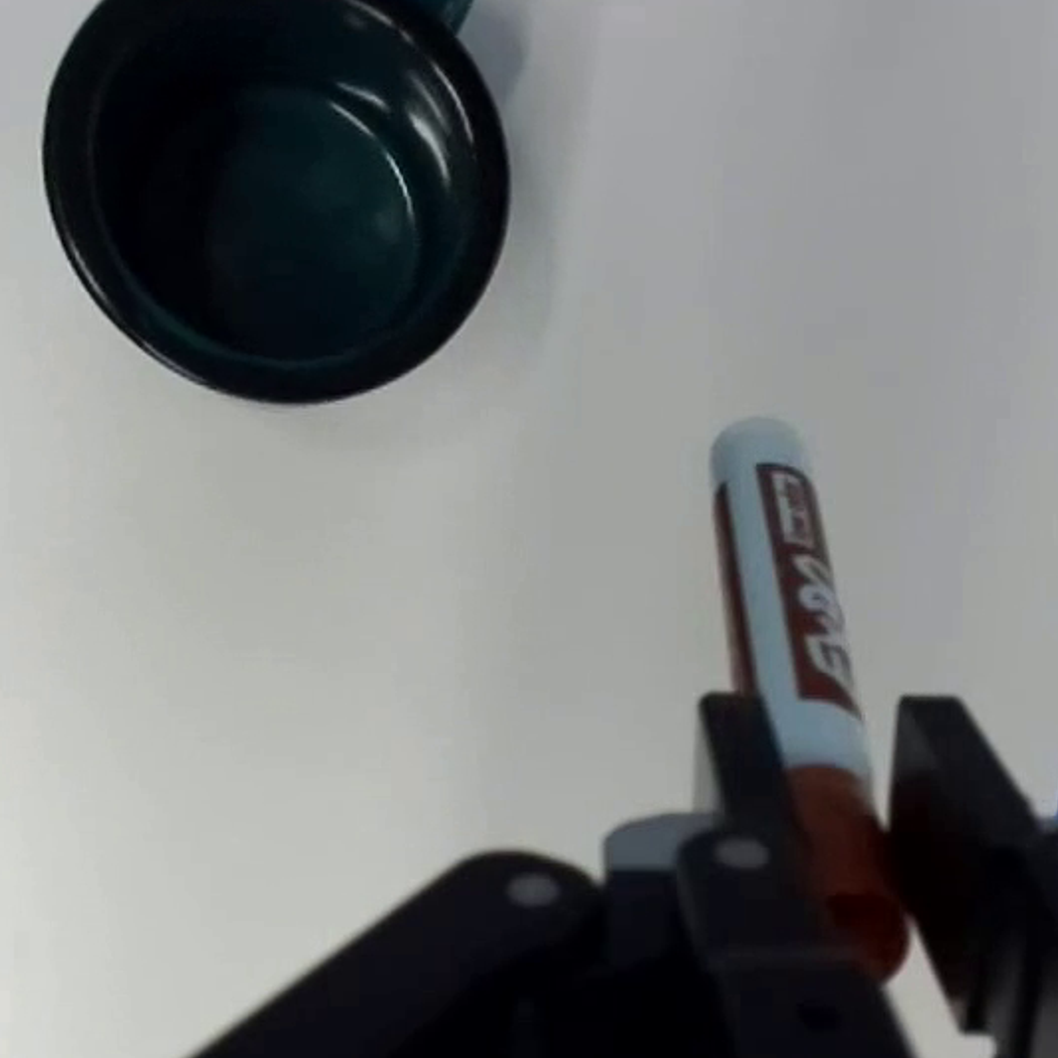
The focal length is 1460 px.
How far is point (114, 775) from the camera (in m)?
0.42
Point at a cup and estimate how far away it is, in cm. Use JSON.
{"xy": [272, 112], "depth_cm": 39.3}
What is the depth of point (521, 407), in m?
0.44
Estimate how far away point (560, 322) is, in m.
0.44
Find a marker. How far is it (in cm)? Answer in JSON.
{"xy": [793, 598], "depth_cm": 19.4}
